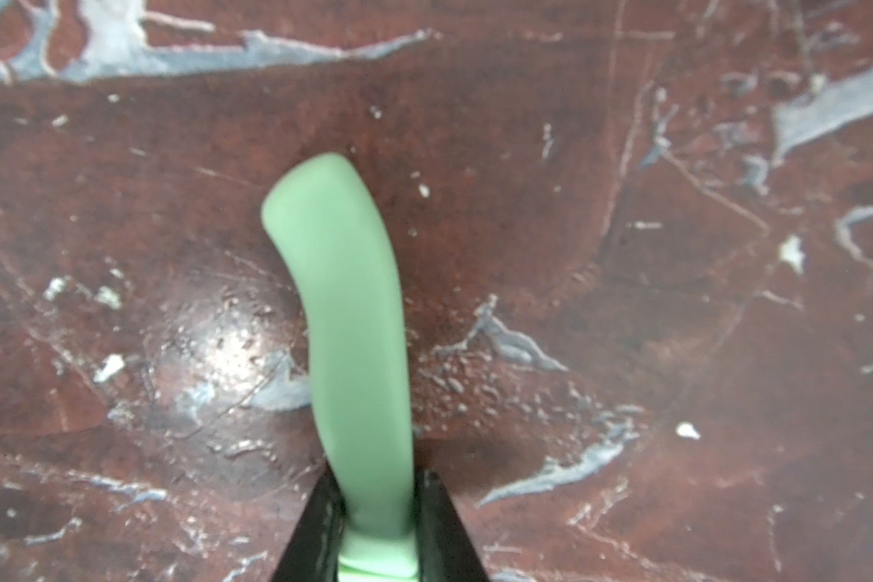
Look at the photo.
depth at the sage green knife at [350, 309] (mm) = 77
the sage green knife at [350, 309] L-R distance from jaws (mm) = 5 to the left
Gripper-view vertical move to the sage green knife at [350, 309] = up
